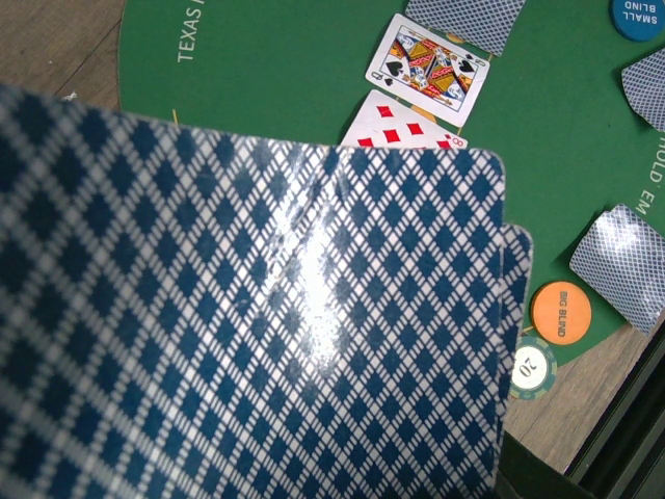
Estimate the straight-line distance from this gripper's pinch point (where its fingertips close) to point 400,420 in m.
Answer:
0.040

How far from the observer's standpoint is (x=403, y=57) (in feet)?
1.014

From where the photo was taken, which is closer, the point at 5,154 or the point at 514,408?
the point at 5,154

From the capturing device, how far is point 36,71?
28.7 centimetres

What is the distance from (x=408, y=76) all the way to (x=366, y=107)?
43 millimetres

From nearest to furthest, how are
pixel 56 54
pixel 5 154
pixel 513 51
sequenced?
pixel 5 154 < pixel 56 54 < pixel 513 51

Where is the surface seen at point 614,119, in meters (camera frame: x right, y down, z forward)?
(0.228, -0.110, 0.330)

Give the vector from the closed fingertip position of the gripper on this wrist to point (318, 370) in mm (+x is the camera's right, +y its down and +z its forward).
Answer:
(-3, -18, -38)

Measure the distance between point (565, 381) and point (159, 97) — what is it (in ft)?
1.227

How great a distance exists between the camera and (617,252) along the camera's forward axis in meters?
0.310

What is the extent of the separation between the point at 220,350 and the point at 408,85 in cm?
30.0

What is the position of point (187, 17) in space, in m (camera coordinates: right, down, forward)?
(-0.111, -0.175, 0.299)

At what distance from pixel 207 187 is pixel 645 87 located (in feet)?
1.323

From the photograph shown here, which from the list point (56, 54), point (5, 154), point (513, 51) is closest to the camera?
point (5, 154)

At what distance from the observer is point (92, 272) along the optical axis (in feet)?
0.155

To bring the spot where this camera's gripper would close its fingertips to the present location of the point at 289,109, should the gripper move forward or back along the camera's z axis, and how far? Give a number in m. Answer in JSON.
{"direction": "forward", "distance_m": 0.208}

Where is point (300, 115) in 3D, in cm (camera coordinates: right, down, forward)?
(-2.7, -10.2, 30.3)

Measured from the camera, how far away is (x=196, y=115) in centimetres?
29.5

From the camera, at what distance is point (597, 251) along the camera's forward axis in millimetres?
310

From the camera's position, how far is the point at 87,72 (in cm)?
29.1

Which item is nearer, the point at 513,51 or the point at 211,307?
the point at 211,307

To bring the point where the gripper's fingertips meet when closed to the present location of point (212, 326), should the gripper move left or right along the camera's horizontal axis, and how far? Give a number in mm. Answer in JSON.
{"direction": "left", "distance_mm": 17}

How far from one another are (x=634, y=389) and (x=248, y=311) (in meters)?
0.381

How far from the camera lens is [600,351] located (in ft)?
1.044

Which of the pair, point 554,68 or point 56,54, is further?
point 554,68

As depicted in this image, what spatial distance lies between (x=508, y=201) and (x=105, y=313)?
31.7 centimetres

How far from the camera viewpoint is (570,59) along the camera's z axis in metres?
0.329
